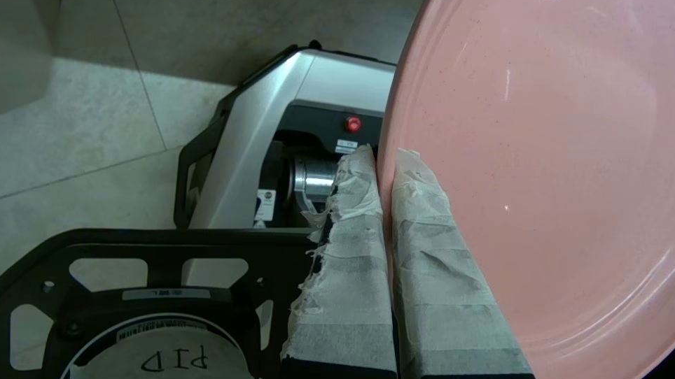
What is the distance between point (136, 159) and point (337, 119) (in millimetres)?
445

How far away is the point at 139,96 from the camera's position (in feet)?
3.02

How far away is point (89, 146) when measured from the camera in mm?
914

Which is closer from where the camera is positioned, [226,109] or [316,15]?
[226,109]

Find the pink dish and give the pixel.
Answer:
(595, 166)

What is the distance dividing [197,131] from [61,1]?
1.092 feet

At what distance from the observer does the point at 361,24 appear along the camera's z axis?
1039mm

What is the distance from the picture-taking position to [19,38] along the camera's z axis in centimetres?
60.7

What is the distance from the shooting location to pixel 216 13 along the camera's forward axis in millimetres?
932

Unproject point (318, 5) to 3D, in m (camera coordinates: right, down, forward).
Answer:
(-0.042, -0.405, 0.996)

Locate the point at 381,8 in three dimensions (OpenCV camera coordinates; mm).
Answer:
(101, -418, 1044)

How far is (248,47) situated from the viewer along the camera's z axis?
96.8cm

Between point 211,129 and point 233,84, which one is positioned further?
point 233,84

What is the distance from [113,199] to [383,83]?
609 mm

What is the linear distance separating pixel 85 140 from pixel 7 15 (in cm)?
39.2

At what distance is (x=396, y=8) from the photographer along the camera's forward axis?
41.53 inches

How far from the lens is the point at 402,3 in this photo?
1.06 meters

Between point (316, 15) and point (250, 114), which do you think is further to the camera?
point (316, 15)
